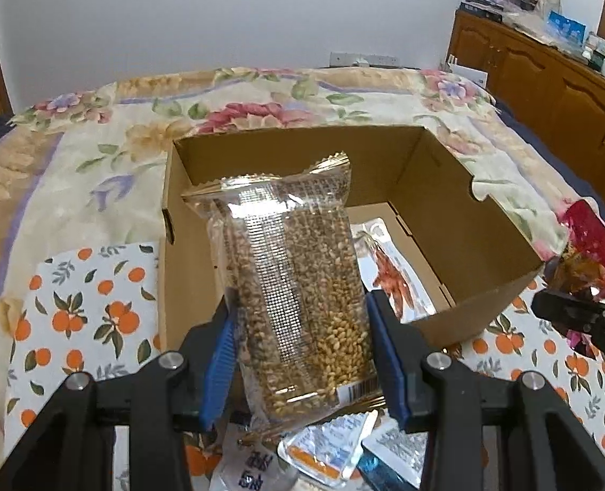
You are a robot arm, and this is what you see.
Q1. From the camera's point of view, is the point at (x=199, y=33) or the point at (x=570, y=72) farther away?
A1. point at (x=199, y=33)

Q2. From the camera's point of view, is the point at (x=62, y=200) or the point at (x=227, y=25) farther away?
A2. point at (x=227, y=25)

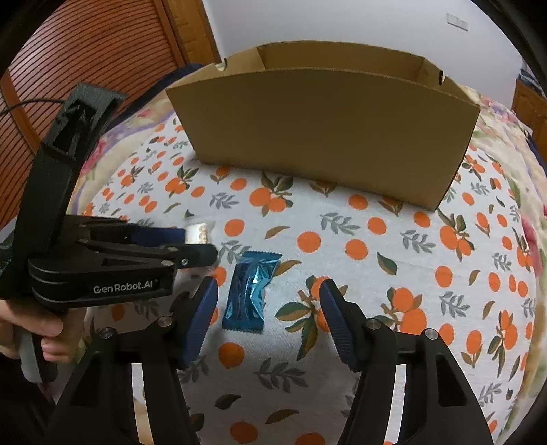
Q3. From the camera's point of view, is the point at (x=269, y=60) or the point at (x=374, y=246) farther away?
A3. point at (x=269, y=60)

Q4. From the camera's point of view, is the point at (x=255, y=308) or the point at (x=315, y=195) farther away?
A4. point at (x=315, y=195)

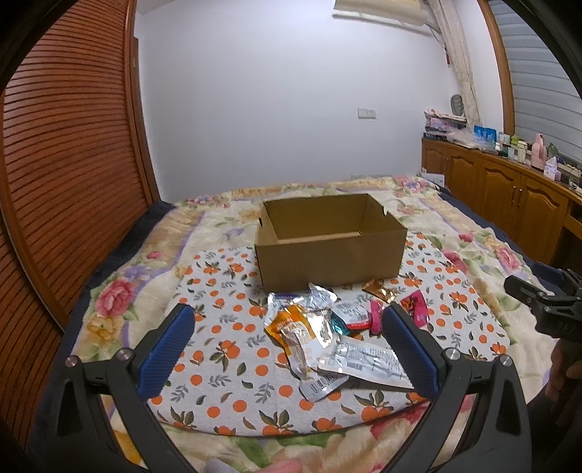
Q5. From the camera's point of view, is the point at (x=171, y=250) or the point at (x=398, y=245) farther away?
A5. point at (x=171, y=250)

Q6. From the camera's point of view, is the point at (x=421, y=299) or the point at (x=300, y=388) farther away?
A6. point at (x=421, y=299)

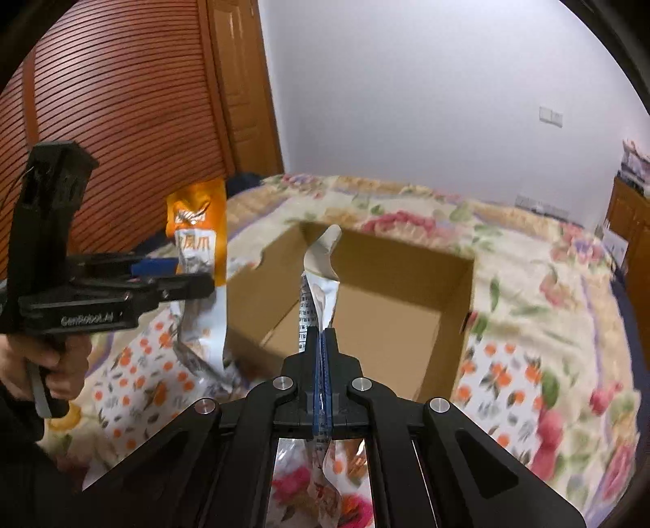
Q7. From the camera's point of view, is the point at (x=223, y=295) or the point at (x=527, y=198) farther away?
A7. point at (x=527, y=198)

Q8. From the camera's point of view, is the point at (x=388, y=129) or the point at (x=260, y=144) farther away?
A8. point at (x=260, y=144)

